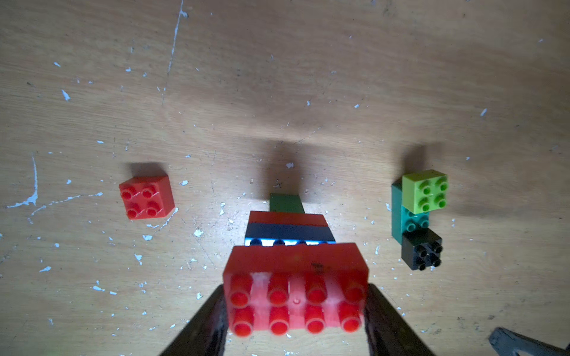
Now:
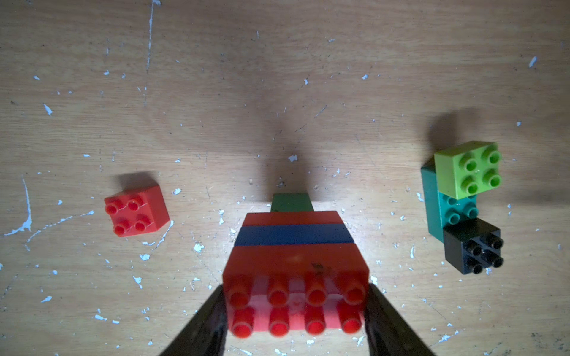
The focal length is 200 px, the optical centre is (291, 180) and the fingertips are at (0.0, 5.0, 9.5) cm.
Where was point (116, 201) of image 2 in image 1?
[130, 188]
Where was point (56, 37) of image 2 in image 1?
[81, 29]
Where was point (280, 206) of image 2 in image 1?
[277, 206]
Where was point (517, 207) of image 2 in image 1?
[458, 221]
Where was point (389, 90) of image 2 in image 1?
[375, 119]
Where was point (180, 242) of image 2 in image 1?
[182, 227]
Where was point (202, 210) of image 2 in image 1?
[205, 201]
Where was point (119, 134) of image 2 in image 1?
[135, 127]
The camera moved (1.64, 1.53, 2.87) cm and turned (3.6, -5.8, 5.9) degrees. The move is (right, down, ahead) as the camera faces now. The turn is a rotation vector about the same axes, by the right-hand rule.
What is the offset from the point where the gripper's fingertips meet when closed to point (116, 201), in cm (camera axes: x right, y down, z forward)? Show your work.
Same point in image 1: (130, 188)
Lens distortion: small
With the camera's turn undone = (130, 188) rotated by (-3.6, 5.8, -5.9) degrees = (162, 214)
Parallax in x = 162 - 116 = 46 px
Pixels from centre = 162 - 291 = -129 px
Depth = (focal length × move right - pixels from centre × move ahead) / parallax = (200 × 1.64 - (-129) × 2.87) / 46 = (328 - (-370.23)) / 46 = 698.23 / 46 = 15.2 cm
Right of the camera = (x - centre x) × depth / focal length = (116 - 291) × 15.2 / 200 = -13.3 cm
Down from the camera = (y - centre y) × depth / focal length = (201 - 180) × 15.2 / 200 = 1.6 cm
From the fingertips = (right, down, depth) - fingertips = (-13.3, 1.6, 15.2) - (0.0, 5.0, 9.5) = (-13.3, -3.4, 5.7) cm
Would closing now pinch that exact spot? no
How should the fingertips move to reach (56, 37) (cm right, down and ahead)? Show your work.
Same point in image 1: (81, 29)
Lens distortion: small
With the camera's turn undone = (81, 29) rotated by (-3.6, 5.8, -5.9) degrees = (115, 79)
Parallax in x = 115 - 56 = 59 px
Pixels from centre = 115 - 291 = -176 px
Depth = (focal length × move right - pixels from centre × move ahead) / parallax = (200 × 1.64 - (-176) × 2.87) / 59 = (328 - (-505.12)) / 59 = 833.12 / 59 = 14.1 cm
Right of the camera ≈ -16.6 cm
Down from the camera ≈ -9.4 cm
From the fingertips = (right, down, depth) - fingertips = (-16.6, -9.4, 14.1) - (0.0, 5.0, 9.5) = (-16.6, -14.4, 4.6) cm
Would closing now pinch that exact spot? no
